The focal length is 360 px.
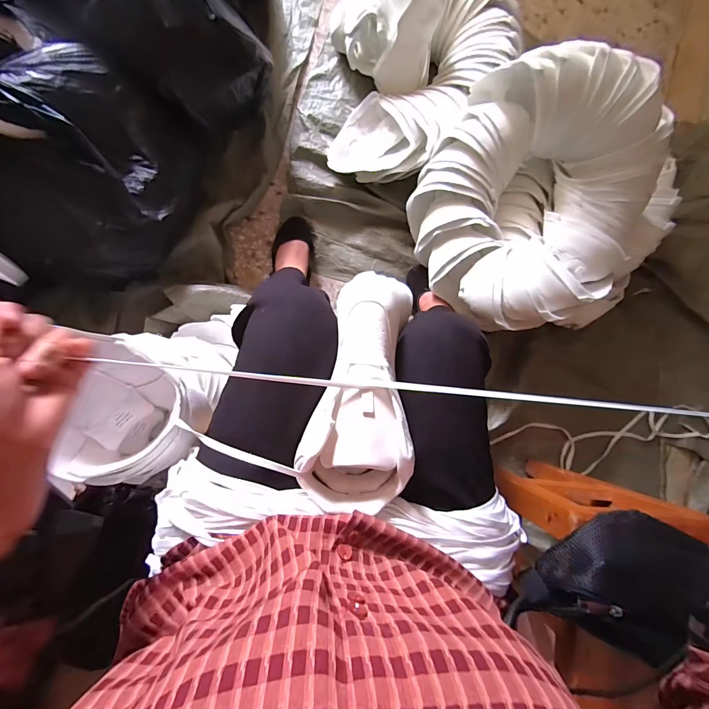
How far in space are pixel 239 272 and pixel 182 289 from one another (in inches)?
5.86

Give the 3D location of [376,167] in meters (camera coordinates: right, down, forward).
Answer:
(0.050, -0.437, 0.834)

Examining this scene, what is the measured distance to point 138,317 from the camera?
79.0cm

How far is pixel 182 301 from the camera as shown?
0.74 metres

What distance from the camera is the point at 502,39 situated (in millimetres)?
820

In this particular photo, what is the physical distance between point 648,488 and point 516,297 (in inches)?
27.30

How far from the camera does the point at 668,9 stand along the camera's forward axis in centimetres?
105.4

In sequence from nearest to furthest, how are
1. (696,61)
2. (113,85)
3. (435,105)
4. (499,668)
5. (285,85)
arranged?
1. (499,668)
2. (113,85)
3. (435,105)
4. (285,85)
5. (696,61)

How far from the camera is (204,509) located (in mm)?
351

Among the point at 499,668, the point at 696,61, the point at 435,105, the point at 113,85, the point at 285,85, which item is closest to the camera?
the point at 499,668

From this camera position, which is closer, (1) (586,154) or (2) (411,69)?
(1) (586,154)

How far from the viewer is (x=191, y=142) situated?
73.5 centimetres

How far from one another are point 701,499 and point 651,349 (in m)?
0.38

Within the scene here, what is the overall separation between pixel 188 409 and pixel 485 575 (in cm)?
42.1

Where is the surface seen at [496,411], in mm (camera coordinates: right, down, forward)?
(333, 132, 852)

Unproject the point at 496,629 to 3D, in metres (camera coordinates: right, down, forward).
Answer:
(0.092, 0.178, 0.237)

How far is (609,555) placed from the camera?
1.322ft

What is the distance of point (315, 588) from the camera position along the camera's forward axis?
0.776ft

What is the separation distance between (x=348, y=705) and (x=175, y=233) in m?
0.81

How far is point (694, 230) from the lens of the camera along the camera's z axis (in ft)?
3.21

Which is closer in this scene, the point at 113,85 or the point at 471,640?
the point at 471,640

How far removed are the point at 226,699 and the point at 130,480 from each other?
1.324ft

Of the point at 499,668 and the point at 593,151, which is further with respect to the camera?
the point at 593,151
